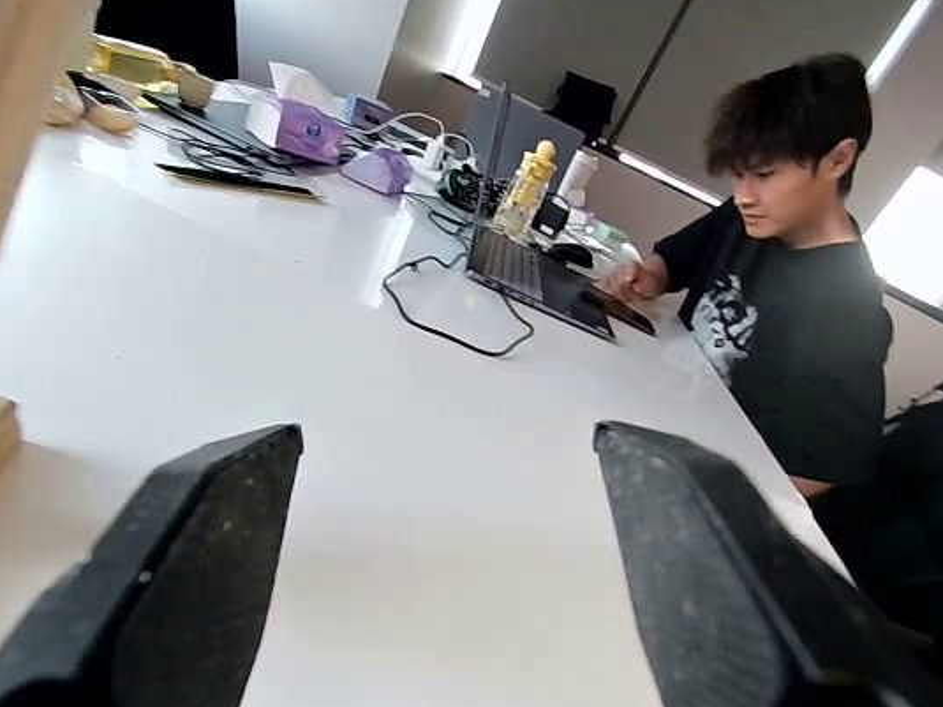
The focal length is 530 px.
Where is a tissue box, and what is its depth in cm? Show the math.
Position in the image: (291, 127)
Edges: (288, 152), (303, 105)
Apparent span = √((303 − 288)² + (152 − 105)²) = 49 px
Physical span ≈ 6.6 cm
Depth = focal length × physical span / apparent span = 530 × 6.6 / 49 = 71.4 cm
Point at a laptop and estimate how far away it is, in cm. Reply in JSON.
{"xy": [510, 268], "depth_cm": 77.8}
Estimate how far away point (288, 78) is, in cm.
77.8
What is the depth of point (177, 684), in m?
0.06
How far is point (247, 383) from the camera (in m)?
0.34
